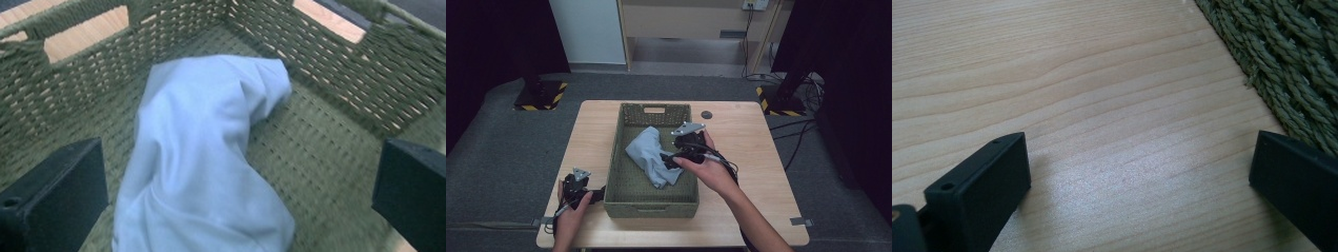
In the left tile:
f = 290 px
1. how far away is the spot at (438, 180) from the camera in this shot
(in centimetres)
7.0
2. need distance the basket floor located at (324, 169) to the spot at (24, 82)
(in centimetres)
27.3
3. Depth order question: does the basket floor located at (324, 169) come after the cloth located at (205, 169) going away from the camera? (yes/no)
yes
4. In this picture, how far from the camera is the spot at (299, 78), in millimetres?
347
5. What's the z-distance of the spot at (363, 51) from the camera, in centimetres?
28.3
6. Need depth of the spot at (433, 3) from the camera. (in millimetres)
1581
